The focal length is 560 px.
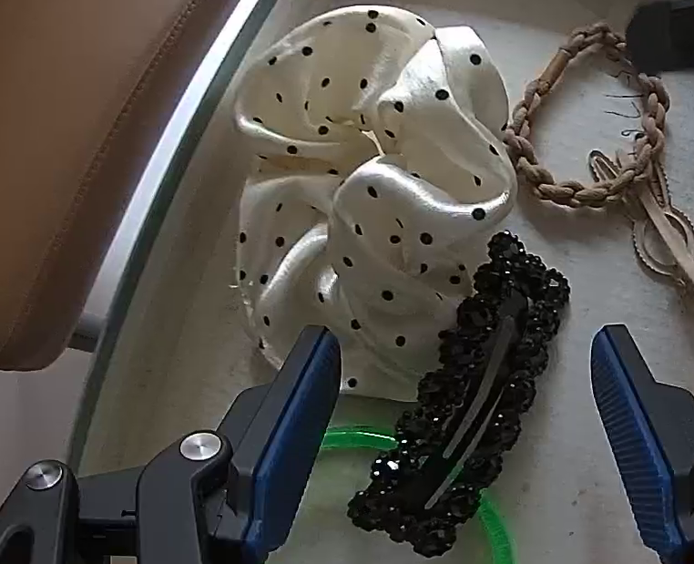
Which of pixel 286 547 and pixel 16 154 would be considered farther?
pixel 16 154

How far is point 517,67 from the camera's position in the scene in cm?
16.0

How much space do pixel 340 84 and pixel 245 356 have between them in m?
0.081

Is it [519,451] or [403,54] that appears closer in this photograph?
[403,54]

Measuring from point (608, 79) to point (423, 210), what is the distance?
0.093 m

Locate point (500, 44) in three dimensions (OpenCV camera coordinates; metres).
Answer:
(0.047, -0.075, 0.162)

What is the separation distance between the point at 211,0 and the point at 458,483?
1.255 feet

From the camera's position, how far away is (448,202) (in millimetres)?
107

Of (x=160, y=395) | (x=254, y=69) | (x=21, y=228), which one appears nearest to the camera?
(x=254, y=69)

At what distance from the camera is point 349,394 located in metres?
0.149

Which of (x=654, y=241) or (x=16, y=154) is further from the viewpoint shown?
(x=16, y=154)

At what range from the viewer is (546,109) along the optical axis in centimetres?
15.5

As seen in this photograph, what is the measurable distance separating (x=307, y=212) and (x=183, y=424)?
7.8cm

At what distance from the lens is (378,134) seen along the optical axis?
116 mm

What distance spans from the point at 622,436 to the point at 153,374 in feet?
0.406

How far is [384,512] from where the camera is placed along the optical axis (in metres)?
0.117

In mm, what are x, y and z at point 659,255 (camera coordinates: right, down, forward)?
(87, -5, 140)

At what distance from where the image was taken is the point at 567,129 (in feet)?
0.501

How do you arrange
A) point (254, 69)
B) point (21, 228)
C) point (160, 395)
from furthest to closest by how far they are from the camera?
point (21, 228), point (160, 395), point (254, 69)

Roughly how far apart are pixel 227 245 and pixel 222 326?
0.024m

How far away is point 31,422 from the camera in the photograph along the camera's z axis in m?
0.825

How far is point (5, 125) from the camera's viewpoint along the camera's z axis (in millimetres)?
363

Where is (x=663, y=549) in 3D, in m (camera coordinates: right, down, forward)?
(0.043, 0.041, 0.066)
